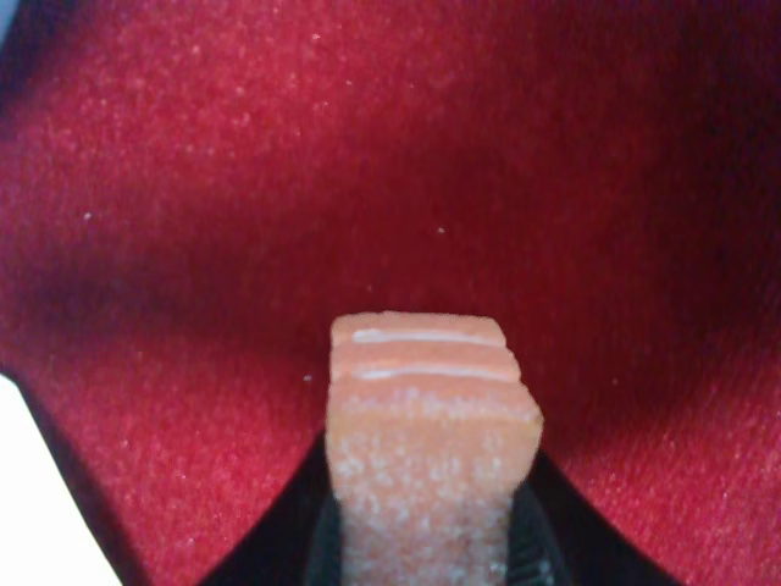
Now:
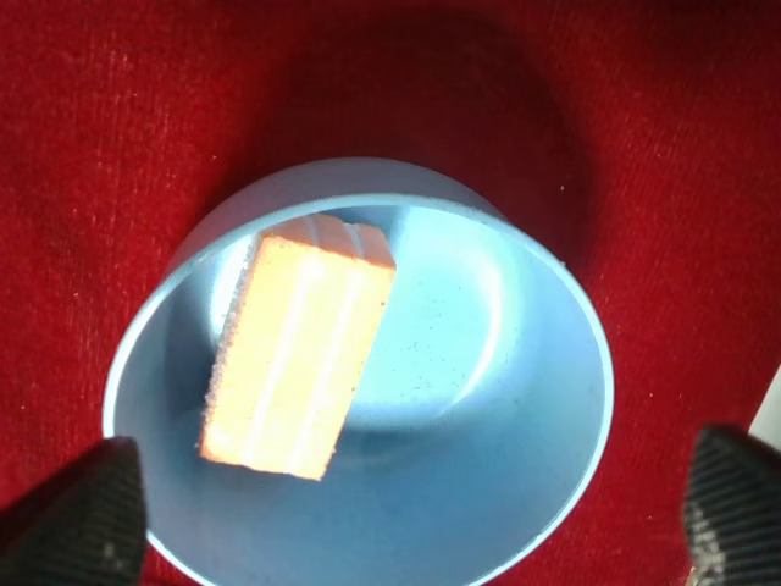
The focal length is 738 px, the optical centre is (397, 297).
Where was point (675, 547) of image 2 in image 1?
out of view
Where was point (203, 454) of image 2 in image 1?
out of view
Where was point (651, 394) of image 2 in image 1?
out of view
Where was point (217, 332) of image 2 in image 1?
out of view
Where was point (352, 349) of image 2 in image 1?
out of view
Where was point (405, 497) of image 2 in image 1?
out of view
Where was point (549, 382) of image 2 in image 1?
out of view
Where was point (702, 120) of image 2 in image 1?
out of view
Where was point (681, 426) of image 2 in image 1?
out of view
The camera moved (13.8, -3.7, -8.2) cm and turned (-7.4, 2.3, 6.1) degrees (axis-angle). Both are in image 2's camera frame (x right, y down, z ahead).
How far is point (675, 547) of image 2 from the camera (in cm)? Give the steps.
Match in image 1: out of view, so can't triangulate
Estimated depth ≈ 28.4 cm
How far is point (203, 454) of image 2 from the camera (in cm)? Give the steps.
Match in image 1: out of view, so can't triangulate
Estimated depth ≈ 19.0 cm
